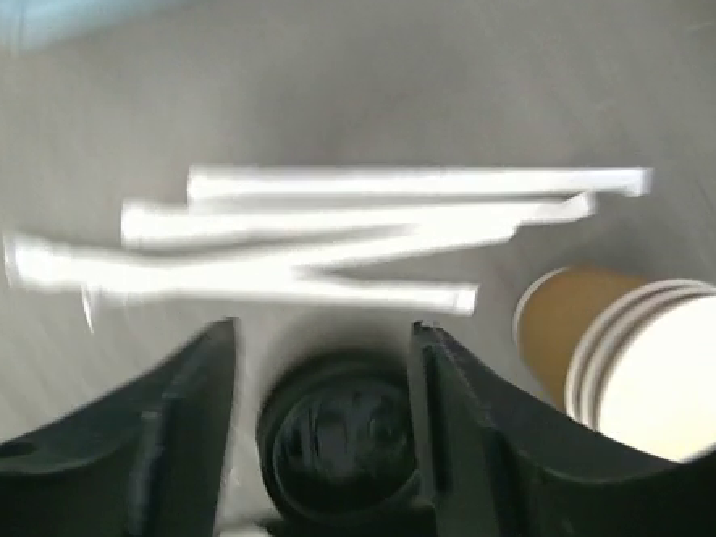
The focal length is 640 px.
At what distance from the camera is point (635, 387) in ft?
0.793

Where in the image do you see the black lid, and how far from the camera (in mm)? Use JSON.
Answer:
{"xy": [340, 443], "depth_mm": 321}

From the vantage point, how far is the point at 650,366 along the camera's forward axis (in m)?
0.240

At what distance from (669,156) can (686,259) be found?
2.35 inches

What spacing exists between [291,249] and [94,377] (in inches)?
4.79

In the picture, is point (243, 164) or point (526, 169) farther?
point (526, 169)

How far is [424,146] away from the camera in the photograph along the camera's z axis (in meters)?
0.324

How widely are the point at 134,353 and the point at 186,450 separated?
0.244m

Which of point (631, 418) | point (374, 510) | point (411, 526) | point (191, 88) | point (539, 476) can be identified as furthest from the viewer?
point (411, 526)

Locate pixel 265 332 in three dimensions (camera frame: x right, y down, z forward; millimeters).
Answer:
(-49, 33, 332)

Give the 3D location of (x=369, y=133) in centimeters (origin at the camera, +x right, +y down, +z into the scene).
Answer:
(0.5, -6.8, 31.9)

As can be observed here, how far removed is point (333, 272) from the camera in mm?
329

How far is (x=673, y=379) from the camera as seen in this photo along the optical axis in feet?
0.798

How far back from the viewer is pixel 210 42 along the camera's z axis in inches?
11.74

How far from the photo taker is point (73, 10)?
0.277 metres

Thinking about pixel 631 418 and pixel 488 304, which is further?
pixel 488 304

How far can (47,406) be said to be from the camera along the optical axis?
12.67 inches

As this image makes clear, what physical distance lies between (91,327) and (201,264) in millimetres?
65
